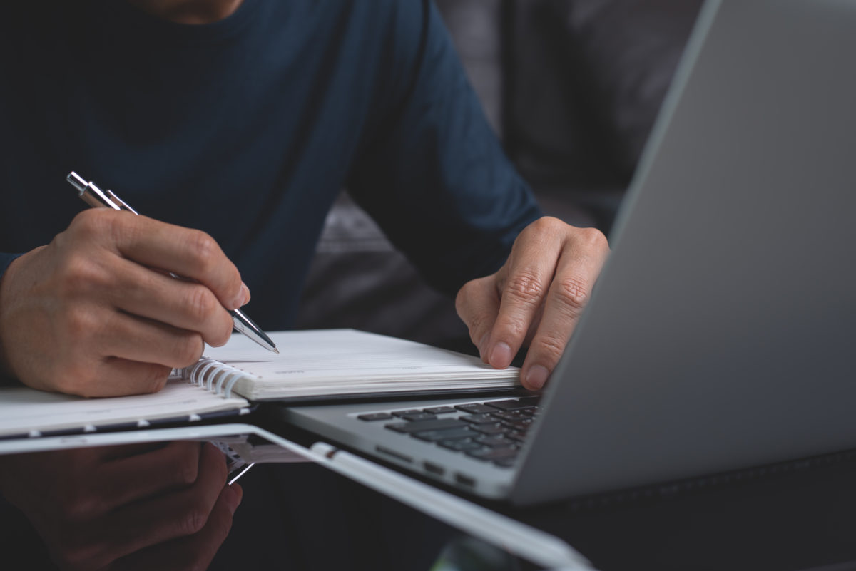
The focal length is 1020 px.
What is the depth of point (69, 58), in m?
0.705
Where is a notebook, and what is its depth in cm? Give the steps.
Pixel: (343, 368)
Endpoints: (184, 370), (518, 370)
Span in pixels = 518 − 184 = 334 px
Real span ≈ 15.2 cm
Distance from the camera = focal length × real span / span in pixels = 1020 × 15.2 / 334 = 46.4 cm
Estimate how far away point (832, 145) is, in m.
0.320
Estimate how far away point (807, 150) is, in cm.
31.6
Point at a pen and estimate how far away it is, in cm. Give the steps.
Pixel: (119, 203)
Endpoints: (69, 172), (278, 352)
Span in pixels = √((278 − 69)² + (352 − 172)²) = 276 px
Real span ≈ 13.0 cm
Distance from the camera = focal length × real span / span in pixels = 1020 × 13.0 / 276 = 48.0 cm
